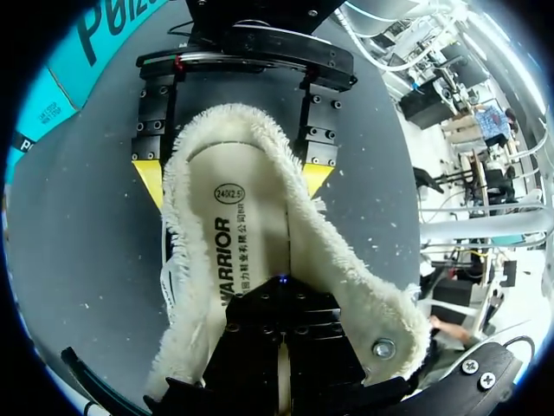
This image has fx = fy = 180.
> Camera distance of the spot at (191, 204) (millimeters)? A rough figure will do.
92 mm
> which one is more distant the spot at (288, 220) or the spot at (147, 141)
the spot at (288, 220)
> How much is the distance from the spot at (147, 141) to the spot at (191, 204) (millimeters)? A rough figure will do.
44 mm
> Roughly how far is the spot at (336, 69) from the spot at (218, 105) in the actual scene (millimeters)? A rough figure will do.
94 mm
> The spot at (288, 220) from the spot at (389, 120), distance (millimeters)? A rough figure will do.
238 mm
